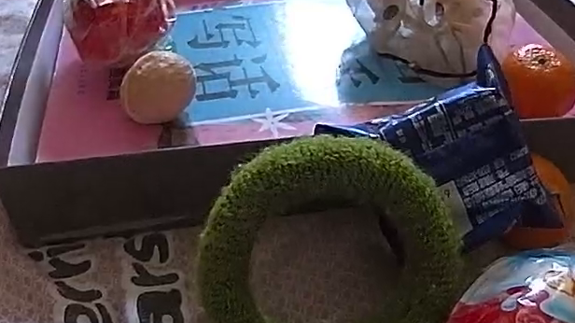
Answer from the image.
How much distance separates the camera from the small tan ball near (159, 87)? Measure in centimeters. 23.5 centimeters
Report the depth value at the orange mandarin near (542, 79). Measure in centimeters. 23.3 centimeters
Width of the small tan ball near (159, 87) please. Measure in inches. 1.3 inches
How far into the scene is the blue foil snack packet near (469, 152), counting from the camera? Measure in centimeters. 17.4 centimeters
